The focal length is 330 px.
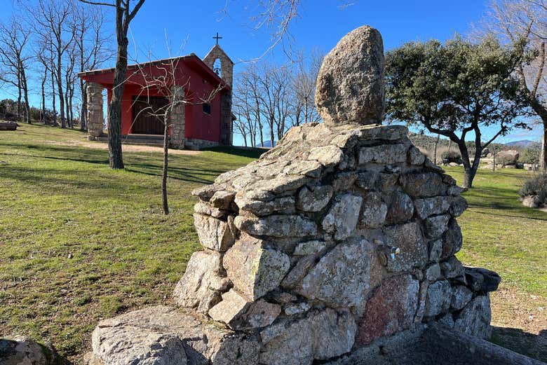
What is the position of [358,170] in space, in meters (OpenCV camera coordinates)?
(0.65, -0.09, 2.57)

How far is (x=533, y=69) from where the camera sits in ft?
45.3

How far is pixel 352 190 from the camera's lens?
2525 millimetres

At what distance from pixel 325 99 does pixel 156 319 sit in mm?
2229

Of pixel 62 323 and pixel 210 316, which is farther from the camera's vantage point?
pixel 62 323

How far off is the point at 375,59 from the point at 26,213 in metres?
5.53

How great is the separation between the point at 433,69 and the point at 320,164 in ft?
40.7

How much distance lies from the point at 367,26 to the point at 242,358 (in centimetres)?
278

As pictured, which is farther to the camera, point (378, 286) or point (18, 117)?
point (18, 117)

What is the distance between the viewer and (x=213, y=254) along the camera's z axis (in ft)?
8.10

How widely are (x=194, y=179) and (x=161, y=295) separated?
6.09 meters

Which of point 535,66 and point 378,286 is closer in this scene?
point 378,286

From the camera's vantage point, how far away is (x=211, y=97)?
6.51 m

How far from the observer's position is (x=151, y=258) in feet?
13.7

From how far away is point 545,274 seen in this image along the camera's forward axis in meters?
5.52

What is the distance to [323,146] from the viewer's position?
8.68 ft

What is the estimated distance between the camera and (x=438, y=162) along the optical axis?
99.1 feet

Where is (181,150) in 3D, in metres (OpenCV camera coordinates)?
(-4.19, -1.44, 15.23)

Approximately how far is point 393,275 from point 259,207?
1410 mm

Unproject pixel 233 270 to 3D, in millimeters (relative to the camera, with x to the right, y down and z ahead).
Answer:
(-264, 584, 2232)

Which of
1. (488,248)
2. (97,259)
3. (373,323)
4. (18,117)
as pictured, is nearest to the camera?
(373,323)

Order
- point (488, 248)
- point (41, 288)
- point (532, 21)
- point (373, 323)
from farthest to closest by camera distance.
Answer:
point (532, 21) > point (488, 248) > point (41, 288) > point (373, 323)

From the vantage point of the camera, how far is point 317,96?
119 inches
